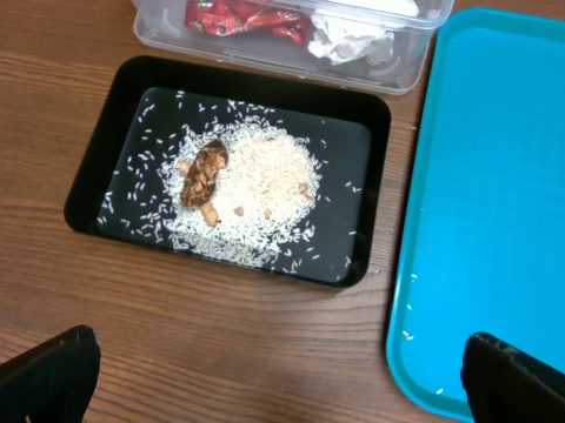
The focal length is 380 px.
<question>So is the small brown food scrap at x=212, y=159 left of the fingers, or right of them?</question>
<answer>left</answer>
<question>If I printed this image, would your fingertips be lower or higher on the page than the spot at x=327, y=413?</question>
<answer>higher</answer>
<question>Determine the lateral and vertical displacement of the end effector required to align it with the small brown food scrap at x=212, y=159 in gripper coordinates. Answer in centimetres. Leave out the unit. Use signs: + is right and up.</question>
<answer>[-6.7, -4.3]</answer>
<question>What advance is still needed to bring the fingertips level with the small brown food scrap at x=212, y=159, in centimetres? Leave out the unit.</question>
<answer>28.1</answer>
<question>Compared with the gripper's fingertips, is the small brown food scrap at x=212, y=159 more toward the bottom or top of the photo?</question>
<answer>top</answer>
